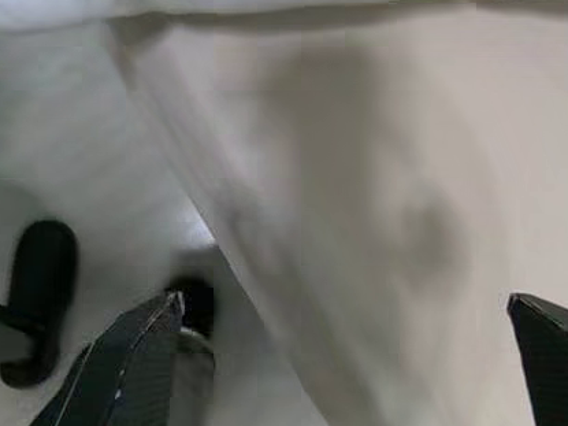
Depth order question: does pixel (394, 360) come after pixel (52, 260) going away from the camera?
No.

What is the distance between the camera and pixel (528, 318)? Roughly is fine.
0.10 m.

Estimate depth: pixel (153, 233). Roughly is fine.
0.60 m.

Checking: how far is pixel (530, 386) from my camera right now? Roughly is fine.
0.10 m.

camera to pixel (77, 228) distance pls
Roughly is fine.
0.61 m.

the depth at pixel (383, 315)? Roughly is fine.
0.21 m.

